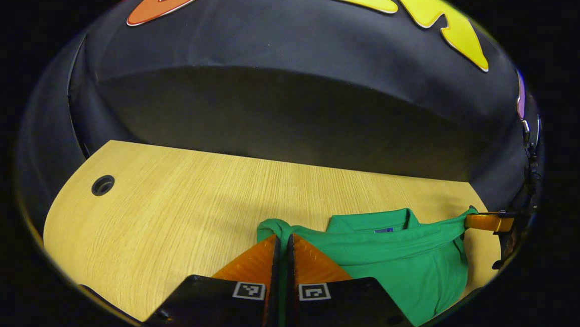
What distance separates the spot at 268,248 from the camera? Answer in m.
0.109 m.
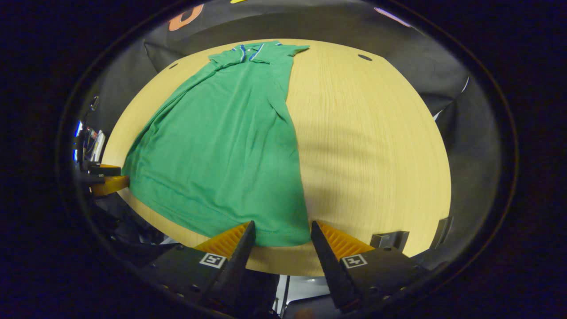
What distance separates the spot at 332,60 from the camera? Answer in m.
0.262 m.
